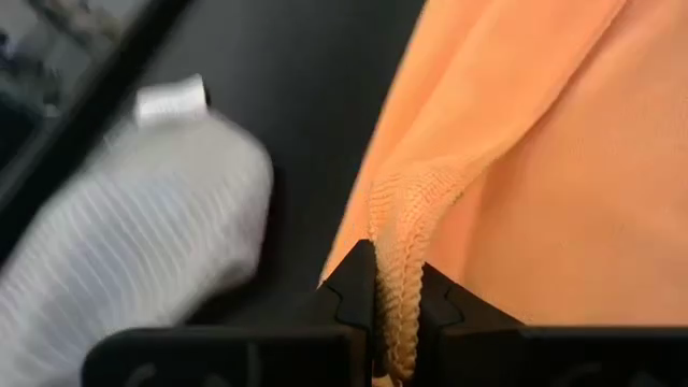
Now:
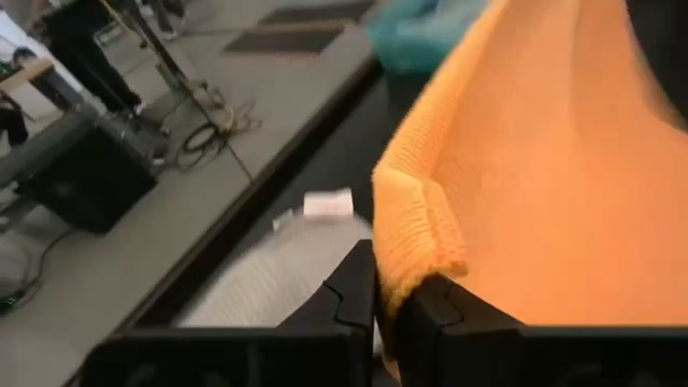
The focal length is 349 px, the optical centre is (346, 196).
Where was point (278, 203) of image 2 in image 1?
[115, 112]
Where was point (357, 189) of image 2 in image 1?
[211, 74]
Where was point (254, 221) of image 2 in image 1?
[85, 141]
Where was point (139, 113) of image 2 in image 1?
[5, 48]
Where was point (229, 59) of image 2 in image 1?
out of view
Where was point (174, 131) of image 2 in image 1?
[61, 67]
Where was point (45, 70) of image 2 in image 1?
out of view
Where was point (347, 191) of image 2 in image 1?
[196, 80]
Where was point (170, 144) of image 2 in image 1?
[60, 84]
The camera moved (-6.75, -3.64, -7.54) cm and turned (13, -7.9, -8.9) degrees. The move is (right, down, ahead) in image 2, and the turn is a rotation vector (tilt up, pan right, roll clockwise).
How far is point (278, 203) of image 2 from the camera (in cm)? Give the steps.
In image 1: (115, 112)
Lens distortion: small
Without the rotation = (115, 112) rotated by (-13, 7.9, 8.9) degrees = (193, 168)
Shift in x = 193 - 278 = -85 px
Pixels from centre = 193 - 346 = -153 px
Depth = (focal length × move right - pixels from centre × move ahead) / shift = (349 × (-6.75) - (-153) × (-7.54)) / (-85) = (-2355.75 - 1153.62) / (-85) = -3509.37 / (-85) = 41.3 cm
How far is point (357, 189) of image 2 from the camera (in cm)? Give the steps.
In image 1: (211, 74)
Lens distortion: small
Without the rotation = (211, 74) rotated by (-13, 7.9, 8.9) degrees = (282, 147)
Shift in x = 282 - 357 = -75 px
Pixels from centre = 282 - 346 = -64 px
Depth = (focal length × move right - pixels from centre × move ahead) / shift = (349 × (-6.75) - (-64) × (-7.54)) / (-75) = (-2355.75 - 482.56) / (-75) = -2838.31 / (-75) = 37.8 cm
